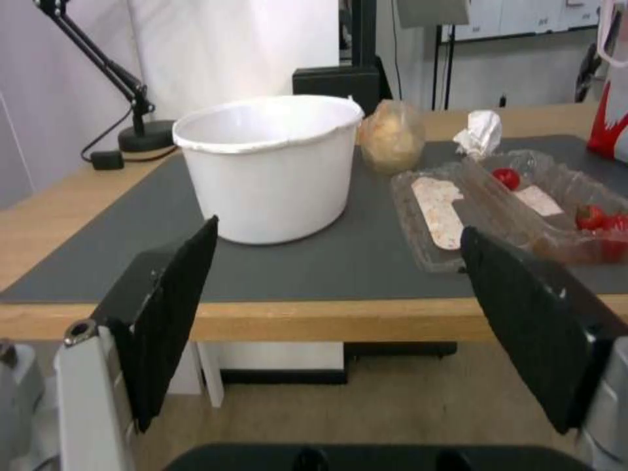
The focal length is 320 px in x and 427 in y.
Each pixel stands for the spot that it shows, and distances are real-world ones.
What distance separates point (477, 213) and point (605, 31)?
24.6 cm

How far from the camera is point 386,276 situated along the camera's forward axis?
0.29 m

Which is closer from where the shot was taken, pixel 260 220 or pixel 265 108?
pixel 260 220

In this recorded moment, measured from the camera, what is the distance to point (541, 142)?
0.57 m

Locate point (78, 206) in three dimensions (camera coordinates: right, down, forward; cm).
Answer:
(-33.6, -2.8, 45.5)

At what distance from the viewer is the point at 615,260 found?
11.18 inches

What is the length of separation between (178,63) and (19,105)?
48.0 centimetres

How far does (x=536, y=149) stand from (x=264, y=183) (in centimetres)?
51.0

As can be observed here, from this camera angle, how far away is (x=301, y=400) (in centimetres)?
120.6

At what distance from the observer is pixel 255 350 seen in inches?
48.48

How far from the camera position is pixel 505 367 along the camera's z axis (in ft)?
4.11

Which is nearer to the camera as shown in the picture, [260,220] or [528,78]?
[260,220]

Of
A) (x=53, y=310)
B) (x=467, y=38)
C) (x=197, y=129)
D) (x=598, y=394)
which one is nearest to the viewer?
(x=598, y=394)

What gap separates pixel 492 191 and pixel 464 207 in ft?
0.11

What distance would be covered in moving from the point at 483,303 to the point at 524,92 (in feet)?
12.56

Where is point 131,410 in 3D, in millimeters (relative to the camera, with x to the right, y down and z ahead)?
(-44, 33, 76)

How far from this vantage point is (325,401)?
1195mm

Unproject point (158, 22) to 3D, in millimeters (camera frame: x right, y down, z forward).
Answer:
(-412, -422, 850)

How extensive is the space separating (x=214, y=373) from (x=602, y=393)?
1.27 meters

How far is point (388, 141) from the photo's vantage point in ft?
1.58

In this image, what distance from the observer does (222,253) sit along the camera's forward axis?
13.37 inches

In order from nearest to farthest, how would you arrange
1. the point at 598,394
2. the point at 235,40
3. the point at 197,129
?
1. the point at 598,394
2. the point at 197,129
3. the point at 235,40
